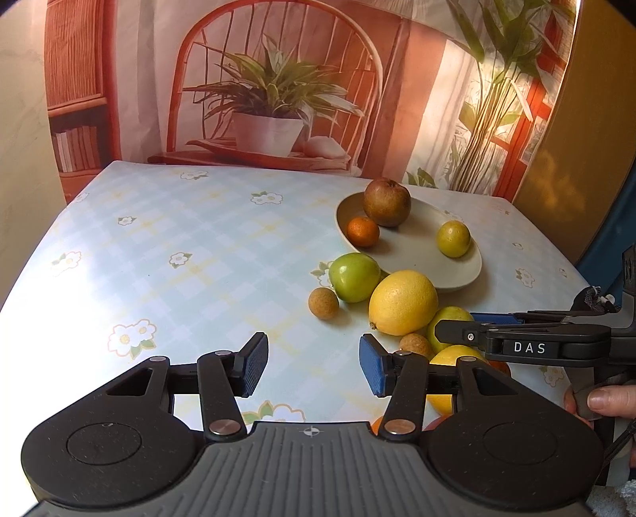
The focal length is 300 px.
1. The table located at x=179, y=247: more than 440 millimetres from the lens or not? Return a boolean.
False
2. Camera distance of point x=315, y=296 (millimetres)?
~254 millimetres.
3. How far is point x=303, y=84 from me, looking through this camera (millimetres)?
~478 millimetres.
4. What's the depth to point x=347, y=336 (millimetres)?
~254 millimetres.
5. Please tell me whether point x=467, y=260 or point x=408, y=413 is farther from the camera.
Point x=467, y=260.
